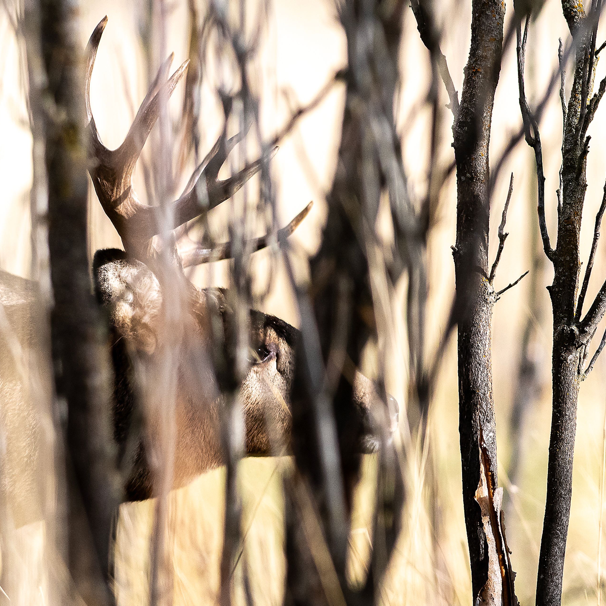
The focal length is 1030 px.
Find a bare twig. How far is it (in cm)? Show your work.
Location: (533, 139)
Edges: (517, 24), (550, 259)
Size in pixels = √((550 - 517)² + (259 - 24)²) = 237 px
Physical size ≈ 28.0 cm
Distance = focal length · physical size / size in pixels = 1030 · 28.0 / 237 = 121.7 cm
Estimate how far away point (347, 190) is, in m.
1.283
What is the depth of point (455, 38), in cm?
112.5
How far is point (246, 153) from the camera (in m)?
1.138
